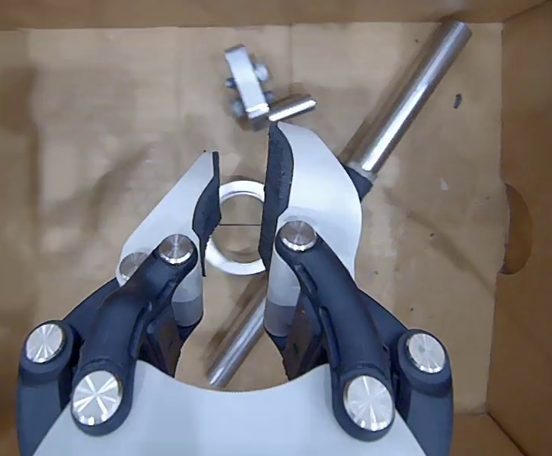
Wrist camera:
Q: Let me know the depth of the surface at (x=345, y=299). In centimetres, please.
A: 8.5
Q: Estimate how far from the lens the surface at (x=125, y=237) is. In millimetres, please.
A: 201
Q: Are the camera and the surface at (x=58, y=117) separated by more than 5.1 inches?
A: Yes.
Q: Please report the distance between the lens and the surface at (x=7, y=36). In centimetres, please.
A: 16.9
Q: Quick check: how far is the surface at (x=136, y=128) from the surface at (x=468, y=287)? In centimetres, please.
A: 20.3
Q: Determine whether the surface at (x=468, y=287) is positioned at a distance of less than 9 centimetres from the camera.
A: No.
